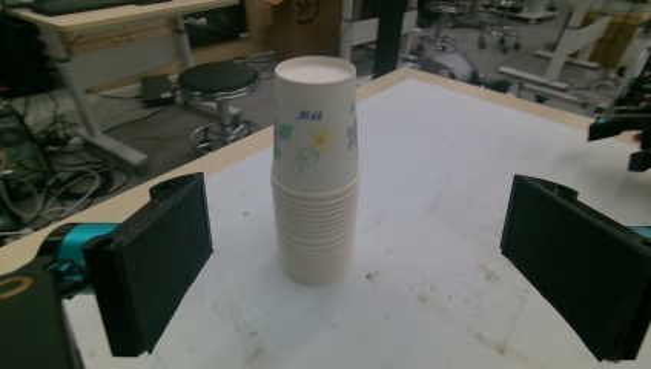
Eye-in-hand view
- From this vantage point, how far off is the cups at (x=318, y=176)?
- 23.3 cm.
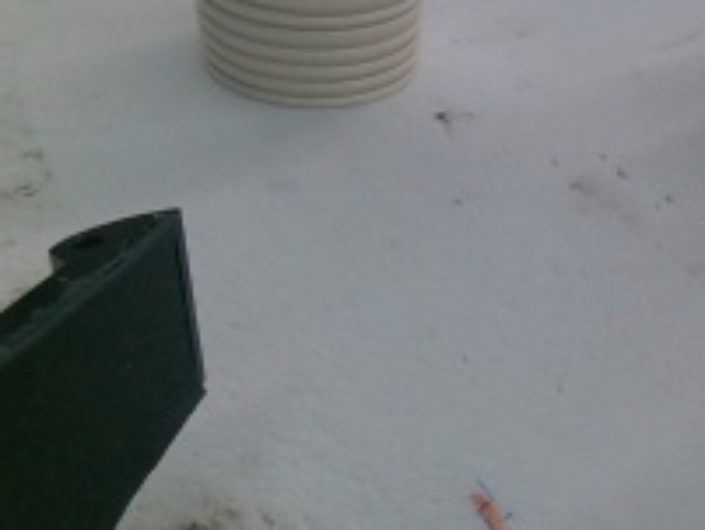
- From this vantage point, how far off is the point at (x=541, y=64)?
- 27.5 cm.
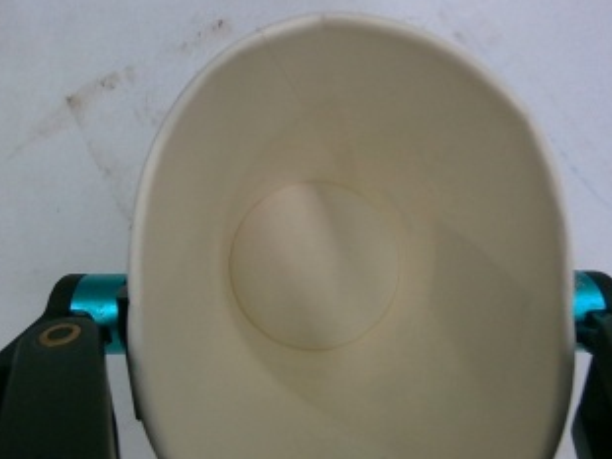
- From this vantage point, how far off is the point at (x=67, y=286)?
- 7.7 cm.
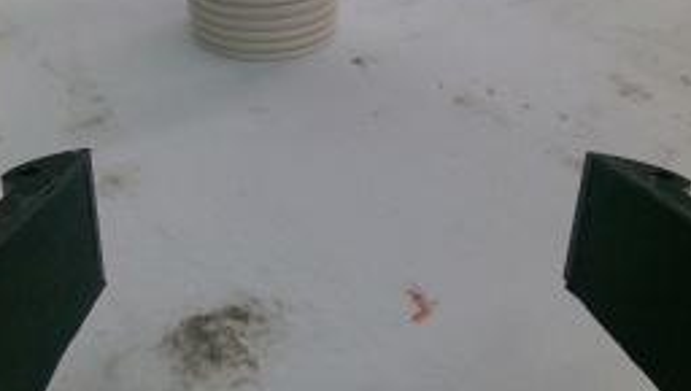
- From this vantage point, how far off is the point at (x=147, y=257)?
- 16.8 cm.
